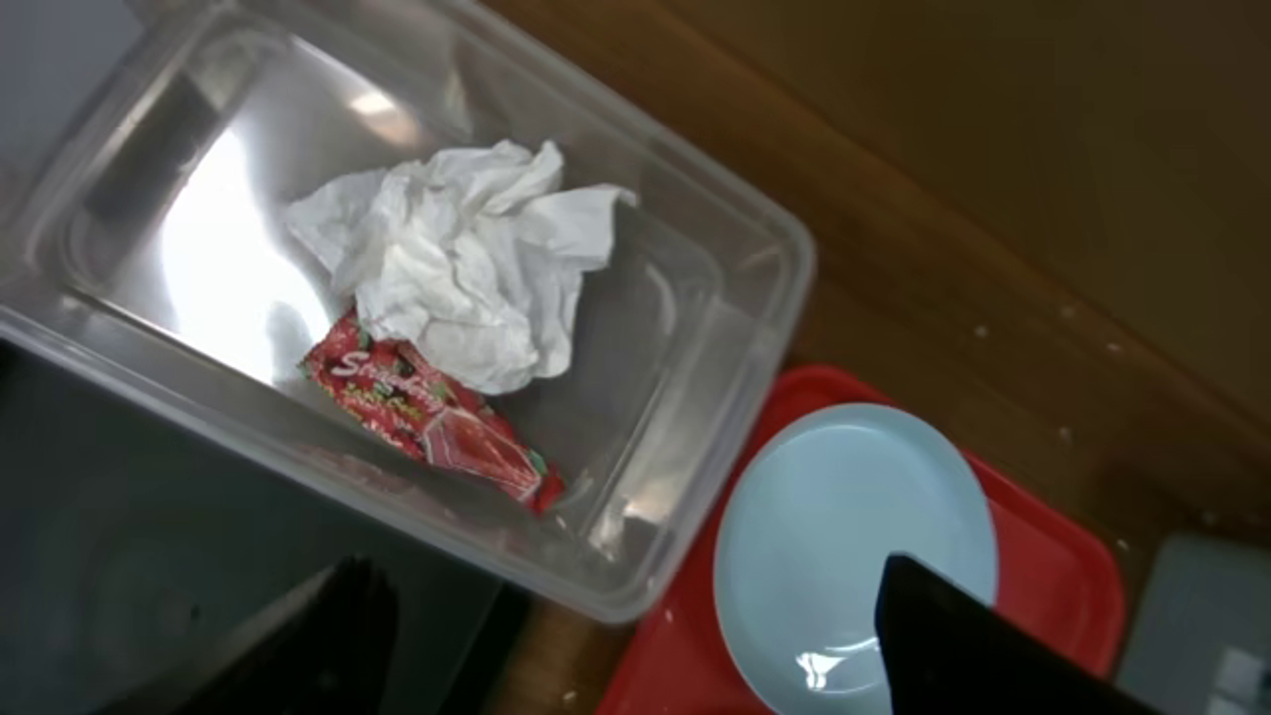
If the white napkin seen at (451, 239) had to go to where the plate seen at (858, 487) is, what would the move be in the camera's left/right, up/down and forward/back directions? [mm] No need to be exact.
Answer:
Right: 215mm; down: 130mm; forward: 86mm
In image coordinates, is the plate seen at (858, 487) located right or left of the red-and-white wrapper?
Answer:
Right
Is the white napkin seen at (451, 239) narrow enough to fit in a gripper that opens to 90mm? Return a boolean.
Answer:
False
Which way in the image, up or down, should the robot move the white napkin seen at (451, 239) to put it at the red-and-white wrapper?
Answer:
Down
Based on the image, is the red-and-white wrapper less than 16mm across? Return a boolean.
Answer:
False
